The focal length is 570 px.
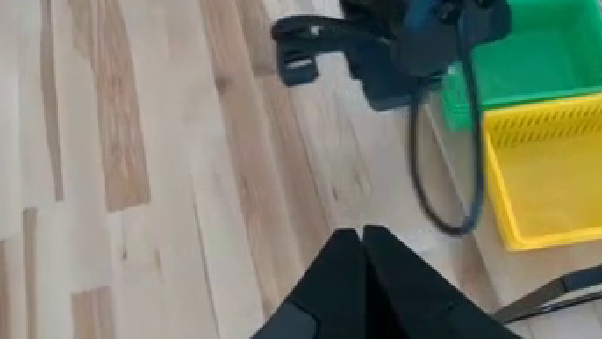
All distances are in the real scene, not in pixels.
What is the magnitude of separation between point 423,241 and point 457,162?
0.08m

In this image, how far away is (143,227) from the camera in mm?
568

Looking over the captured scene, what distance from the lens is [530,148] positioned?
1.679 ft

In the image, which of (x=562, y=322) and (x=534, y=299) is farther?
(x=562, y=322)

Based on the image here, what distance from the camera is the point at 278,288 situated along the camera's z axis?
536mm

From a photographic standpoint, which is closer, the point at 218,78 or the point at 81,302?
the point at 81,302

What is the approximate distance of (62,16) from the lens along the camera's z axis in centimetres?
68.7

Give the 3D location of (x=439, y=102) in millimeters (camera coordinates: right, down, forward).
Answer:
(135, -65, 556)

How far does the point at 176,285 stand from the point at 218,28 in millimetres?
300

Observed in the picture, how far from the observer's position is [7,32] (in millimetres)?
682

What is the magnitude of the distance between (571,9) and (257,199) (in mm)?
352

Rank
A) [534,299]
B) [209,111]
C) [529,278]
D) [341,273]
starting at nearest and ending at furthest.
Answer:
[341,273] → [534,299] → [529,278] → [209,111]

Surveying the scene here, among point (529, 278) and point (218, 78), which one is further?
point (218, 78)

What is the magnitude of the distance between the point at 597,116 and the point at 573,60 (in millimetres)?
78

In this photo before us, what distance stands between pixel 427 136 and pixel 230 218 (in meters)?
0.22

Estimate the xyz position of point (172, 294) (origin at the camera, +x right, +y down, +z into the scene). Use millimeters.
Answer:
(-121, 118, 540)

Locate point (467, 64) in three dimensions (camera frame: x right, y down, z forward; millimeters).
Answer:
(102, -65, 348)

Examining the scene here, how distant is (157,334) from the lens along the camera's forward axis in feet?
1.72

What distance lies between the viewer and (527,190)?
1.640ft

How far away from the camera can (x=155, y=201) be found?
579 mm

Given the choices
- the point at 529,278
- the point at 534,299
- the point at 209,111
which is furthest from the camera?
the point at 209,111

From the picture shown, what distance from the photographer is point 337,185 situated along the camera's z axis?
1.884 feet

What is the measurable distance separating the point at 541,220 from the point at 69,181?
0.46m
